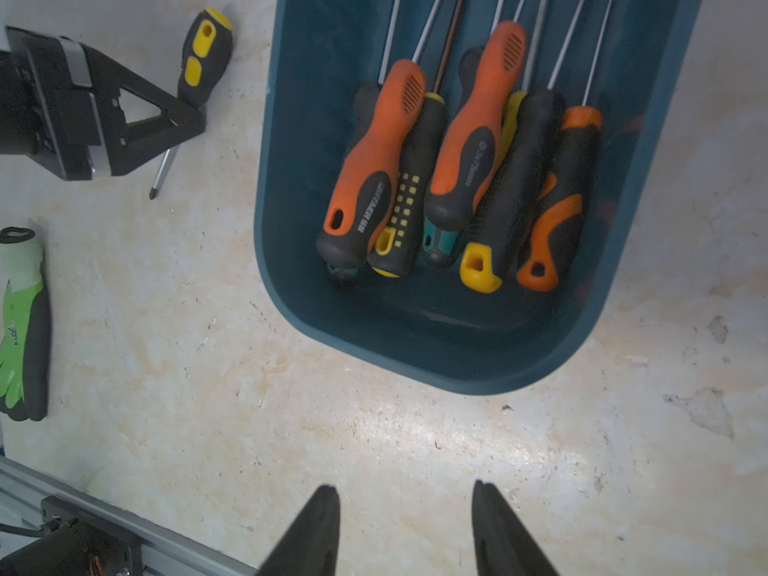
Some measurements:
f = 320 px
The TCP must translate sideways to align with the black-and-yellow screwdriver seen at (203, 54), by 147 mm to the left.
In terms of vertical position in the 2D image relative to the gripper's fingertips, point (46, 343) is further up.
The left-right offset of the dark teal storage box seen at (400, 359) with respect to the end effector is 4 mm to the left.
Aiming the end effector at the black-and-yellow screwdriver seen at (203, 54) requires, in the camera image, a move up.
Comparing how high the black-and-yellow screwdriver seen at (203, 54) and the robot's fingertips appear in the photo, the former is higher.
